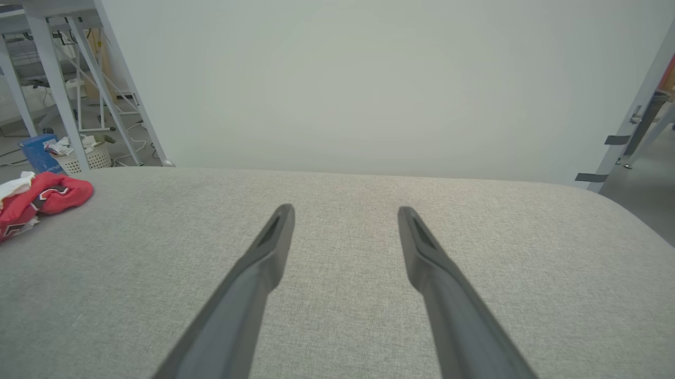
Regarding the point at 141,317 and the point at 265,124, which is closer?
the point at 141,317

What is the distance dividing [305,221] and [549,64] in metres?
0.532

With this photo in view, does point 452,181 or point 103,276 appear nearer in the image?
point 103,276

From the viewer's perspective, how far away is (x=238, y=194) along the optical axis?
0.405 meters

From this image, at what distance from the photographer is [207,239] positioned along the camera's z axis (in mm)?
316

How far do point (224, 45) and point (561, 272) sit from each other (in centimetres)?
71.7

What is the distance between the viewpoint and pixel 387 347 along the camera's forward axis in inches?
8.17

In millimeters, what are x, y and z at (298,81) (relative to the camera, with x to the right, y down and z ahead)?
(-88, -247, 591)

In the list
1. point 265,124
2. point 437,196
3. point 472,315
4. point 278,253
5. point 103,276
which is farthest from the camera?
point 265,124

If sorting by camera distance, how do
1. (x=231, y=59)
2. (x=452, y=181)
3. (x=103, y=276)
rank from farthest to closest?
(x=231, y=59)
(x=452, y=181)
(x=103, y=276)

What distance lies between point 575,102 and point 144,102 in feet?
3.423

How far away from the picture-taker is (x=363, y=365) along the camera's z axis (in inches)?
7.79

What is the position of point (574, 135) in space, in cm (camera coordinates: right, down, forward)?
(49.5, -11.4, 52.7)

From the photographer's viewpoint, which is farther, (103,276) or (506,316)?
(103,276)

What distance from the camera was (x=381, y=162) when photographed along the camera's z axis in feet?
2.147

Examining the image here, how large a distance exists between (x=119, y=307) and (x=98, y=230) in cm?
16.0

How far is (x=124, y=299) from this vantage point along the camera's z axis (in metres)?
0.251

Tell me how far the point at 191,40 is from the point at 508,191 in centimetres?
72.9

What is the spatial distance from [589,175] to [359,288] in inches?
25.38

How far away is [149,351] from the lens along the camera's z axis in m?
0.210

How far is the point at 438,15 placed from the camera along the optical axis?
46.4 centimetres

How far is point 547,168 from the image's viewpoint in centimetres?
57.7

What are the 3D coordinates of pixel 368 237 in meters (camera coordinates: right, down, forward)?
(0.037, 0.058, 0.312)
